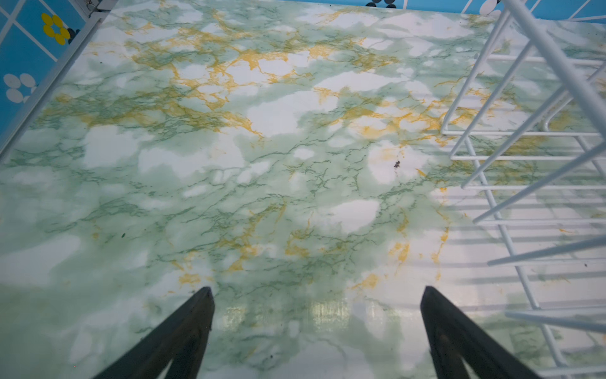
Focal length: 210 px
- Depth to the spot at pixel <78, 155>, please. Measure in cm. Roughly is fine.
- 17 centimetres
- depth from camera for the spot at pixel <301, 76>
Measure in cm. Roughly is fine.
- 23 centimetres
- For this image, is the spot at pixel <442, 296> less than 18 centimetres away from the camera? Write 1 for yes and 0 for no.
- 1
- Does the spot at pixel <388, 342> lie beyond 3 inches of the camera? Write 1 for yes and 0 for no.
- 1
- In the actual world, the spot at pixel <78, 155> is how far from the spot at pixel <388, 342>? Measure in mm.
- 268 millimetres
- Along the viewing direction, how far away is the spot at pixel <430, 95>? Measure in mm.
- 236 millimetres
